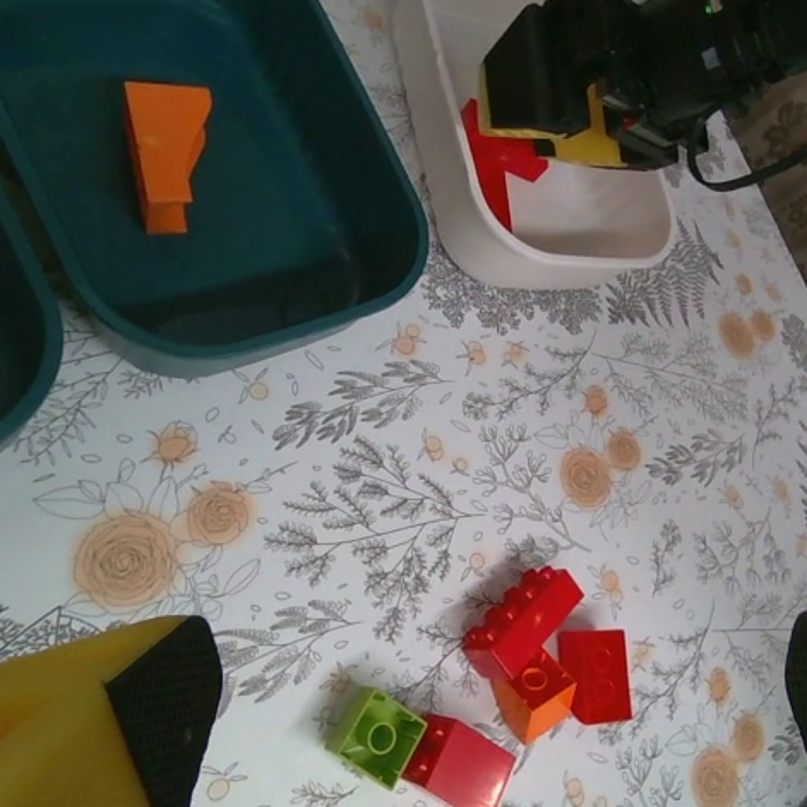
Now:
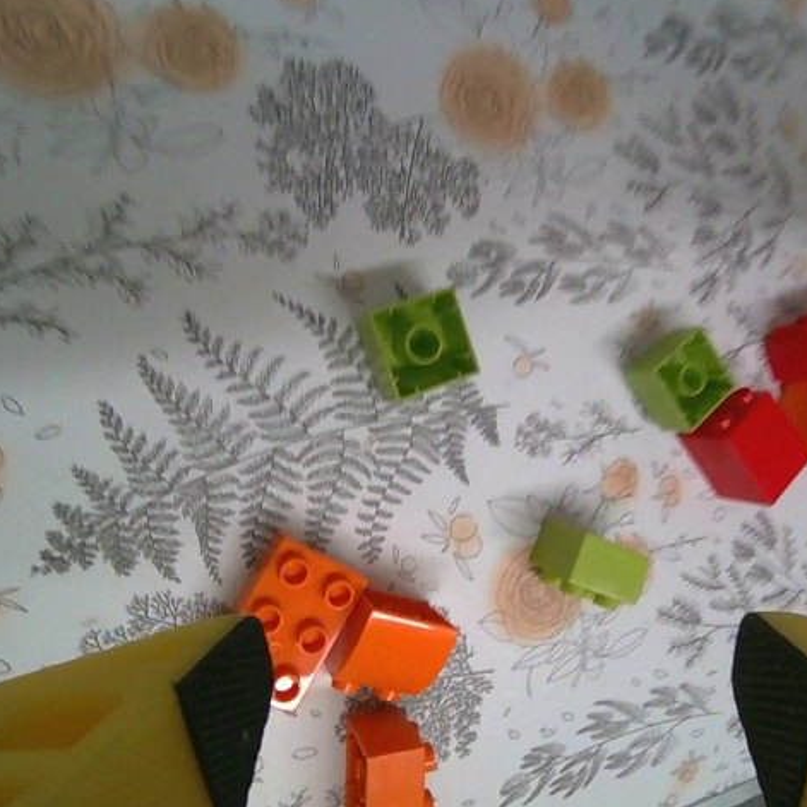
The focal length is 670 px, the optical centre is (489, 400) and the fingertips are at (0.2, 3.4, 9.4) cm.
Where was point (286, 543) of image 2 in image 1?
out of view
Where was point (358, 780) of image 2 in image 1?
out of view
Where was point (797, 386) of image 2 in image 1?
[498, 681]
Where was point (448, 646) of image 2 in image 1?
out of view
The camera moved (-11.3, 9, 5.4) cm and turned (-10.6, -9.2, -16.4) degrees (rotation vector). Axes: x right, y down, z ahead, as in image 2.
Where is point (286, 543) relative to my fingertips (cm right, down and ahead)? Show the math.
In image 1: out of view, so can't triangulate
Estimated depth ≈ 21.0 cm
Right of the camera = (x - centre x) × depth / focal length = (286 - 489) × 21.0 / 670 = -6.4 cm
Down from the camera = (y - centre y) × depth / focal length = (543 - 400) × 21.0 / 670 = 4.5 cm
Offset = (right, down, depth) - fingertips = (-6.4, 4.5, 21.0) - (0.2, 3.4, 9.4) = (-6.6, 1.1, 11.6) cm
If I closed now, would that point be between the fingertips? no
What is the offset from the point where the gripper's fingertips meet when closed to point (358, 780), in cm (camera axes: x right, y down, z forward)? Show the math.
In image 1: out of view, so can't triangulate
Estimated depth ≈ 22.2 cm
Right of the camera = (x - centre x) × depth / focal length = (358 - 489) × 22.2 / 670 = -4.3 cm
Down from the camera = (y - centre y) × depth / focal length = (780 - 400) × 22.2 / 670 = 12.6 cm
Offset = (right, down, depth) - fingertips = (-4.3, 12.6, 22.2) - (0.2, 3.4, 9.4) = (-4.5, 9.2, 12.8) cm
If I closed now, would that point be between the fingertips? no
